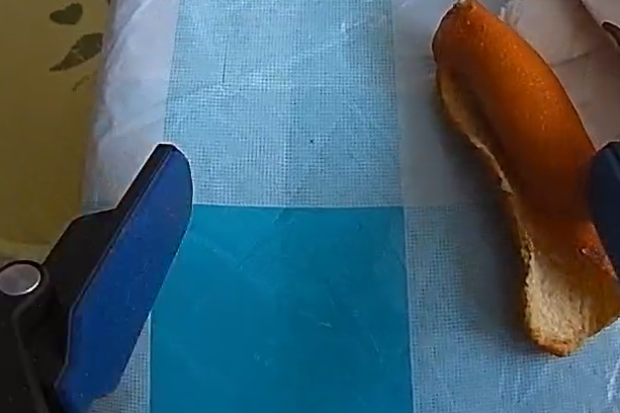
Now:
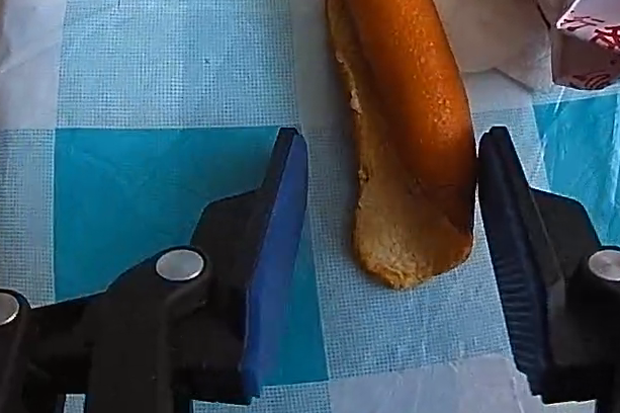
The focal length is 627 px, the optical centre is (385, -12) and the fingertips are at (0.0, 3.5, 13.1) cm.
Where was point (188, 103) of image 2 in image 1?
[295, 182]
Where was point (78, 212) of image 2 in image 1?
[183, 288]
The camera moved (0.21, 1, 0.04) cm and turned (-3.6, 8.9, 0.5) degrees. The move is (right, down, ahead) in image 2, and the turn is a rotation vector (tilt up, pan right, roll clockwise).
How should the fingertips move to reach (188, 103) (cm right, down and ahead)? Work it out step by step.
Same point in image 1: (295, 182)
Lens distortion: small
Corrected for the turn = (295, 182) rotated by (3.6, -8.9, -0.5) degrees = (197, 147)
Disparity in y = 147 - 103 = 44 px
Pixels from centre = 147 - (-12) = 159 px
Depth = (focal length × move down - pixels from centre × move ahead) / disparity = (627 × 1 - 159 × 0.04) / 44 = (627 - 6.36) / 44 = 620.64 / 44 = 14.1 cm
Right of the camera ≈ -4.7 cm
Down from the camera ≈ 2.7 cm
Offset = (right, down, depth) - fingertips = (-4.7, 2.7, 14.1) - (0.0, 3.5, 13.1) = (-4.7, -0.8, 1.0) cm
If I closed now, would that point be between the fingertips? maybe
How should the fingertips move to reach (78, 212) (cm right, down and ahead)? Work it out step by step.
Same point in image 1: (183, 288)
Lens distortion: too large to triangulate
Depth by eye ≈ 11.5 cm
Right of the camera ≈ -6.5 cm
Down from the camera ≈ 4.7 cm
Offset = (right, down, depth) - fingertips = (-6.5, 4.7, 11.5) - (0.0, 3.5, 13.1) = (-6.5, 1.2, -1.6) cm
If I closed now, would that point be between the fingertips? no
